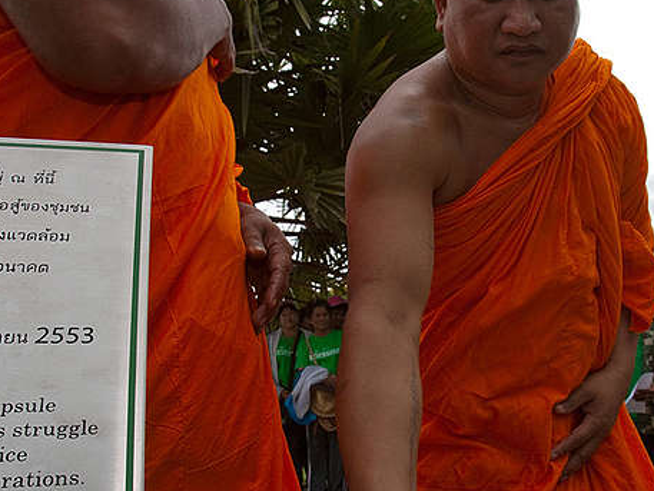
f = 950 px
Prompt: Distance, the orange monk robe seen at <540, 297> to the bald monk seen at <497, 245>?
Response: 12 cm

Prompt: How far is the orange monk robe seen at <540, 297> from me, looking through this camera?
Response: 163 cm

